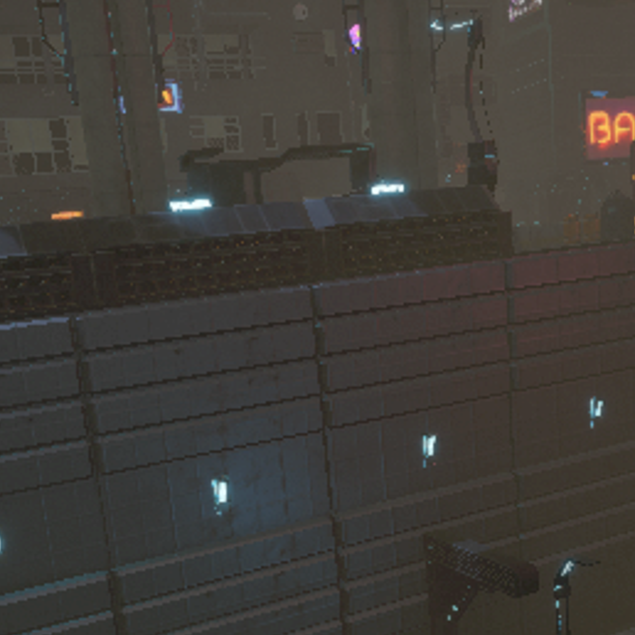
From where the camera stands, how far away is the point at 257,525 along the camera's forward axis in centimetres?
1925

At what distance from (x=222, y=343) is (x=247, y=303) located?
3.69ft

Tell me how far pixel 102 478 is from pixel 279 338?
545 centimetres

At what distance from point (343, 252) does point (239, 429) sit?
5376 mm

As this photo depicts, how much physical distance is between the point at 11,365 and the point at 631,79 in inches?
1296

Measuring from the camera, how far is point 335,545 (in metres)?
20.4

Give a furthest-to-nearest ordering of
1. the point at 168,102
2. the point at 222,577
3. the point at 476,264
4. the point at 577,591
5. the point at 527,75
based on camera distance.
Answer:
the point at 527,75 > the point at 168,102 > the point at 577,591 > the point at 476,264 > the point at 222,577

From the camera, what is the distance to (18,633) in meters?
16.3

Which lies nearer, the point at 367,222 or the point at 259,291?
the point at 259,291

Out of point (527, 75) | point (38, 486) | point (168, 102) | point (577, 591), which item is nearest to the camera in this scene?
point (38, 486)

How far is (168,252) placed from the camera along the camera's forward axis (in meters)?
18.7

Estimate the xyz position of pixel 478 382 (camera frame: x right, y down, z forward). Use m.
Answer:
(4.27, 1.92, 22.33)

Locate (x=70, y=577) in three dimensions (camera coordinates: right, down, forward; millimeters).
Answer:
(-5776, 6051, 17114)

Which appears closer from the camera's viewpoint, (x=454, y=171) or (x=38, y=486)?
(x=38, y=486)

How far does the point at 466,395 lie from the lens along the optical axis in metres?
22.1

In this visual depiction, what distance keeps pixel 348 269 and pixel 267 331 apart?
2997 mm

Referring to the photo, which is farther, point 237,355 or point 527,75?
point 527,75

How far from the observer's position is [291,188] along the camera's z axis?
31491 millimetres

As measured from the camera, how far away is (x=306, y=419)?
64.7ft

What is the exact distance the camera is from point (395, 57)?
2619 cm

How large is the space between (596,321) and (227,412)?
38.7 ft

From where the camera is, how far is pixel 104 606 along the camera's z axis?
56.1 feet

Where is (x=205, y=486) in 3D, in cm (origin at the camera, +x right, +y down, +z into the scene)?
(-277, 414, 1859)
